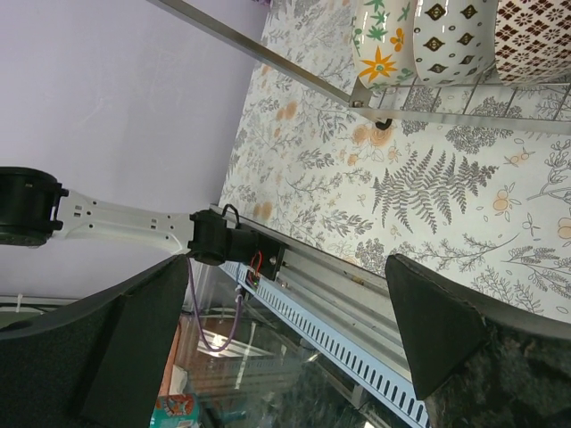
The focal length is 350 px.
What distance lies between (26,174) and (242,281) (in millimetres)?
417

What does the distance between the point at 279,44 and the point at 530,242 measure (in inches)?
26.47

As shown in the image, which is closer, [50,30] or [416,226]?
[416,226]

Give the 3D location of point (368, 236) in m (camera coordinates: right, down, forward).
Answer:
(0.104, 0.024, 0.453)

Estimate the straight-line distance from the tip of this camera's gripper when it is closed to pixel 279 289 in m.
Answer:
0.46

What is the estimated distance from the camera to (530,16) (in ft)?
0.69

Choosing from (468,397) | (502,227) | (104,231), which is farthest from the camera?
(104,231)

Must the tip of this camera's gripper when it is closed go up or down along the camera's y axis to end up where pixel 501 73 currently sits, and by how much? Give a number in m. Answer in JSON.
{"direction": "up", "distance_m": 0.120}

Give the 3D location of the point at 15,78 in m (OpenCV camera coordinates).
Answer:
(-0.543, -0.279, 0.687)

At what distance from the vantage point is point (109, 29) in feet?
2.46

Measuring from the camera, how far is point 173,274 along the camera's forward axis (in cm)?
13.1

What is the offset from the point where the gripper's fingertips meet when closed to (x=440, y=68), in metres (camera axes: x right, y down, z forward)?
(0.127, -0.143, 0.138)

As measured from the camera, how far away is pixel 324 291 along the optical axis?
1.649ft

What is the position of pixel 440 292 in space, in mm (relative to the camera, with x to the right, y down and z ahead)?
(43, 21, 98)

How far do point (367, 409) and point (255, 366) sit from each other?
26.2 cm

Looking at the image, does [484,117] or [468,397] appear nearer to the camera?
[468,397]

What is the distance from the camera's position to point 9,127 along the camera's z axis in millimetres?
696

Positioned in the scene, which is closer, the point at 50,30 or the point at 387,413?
the point at 387,413

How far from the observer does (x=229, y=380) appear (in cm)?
68.2

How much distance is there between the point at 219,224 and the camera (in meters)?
0.60

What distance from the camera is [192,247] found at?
1.837 ft

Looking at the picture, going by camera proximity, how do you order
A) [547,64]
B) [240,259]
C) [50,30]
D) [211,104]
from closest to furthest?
1. [547,64]
2. [240,259]
3. [50,30]
4. [211,104]

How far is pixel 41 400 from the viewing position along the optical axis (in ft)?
0.21

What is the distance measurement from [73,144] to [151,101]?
0.642 ft

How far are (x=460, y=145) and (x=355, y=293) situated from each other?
217 millimetres

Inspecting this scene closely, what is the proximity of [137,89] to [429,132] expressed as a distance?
0.68 m

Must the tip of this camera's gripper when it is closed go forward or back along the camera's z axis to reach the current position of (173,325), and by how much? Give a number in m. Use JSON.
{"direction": "back", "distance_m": 0.019}
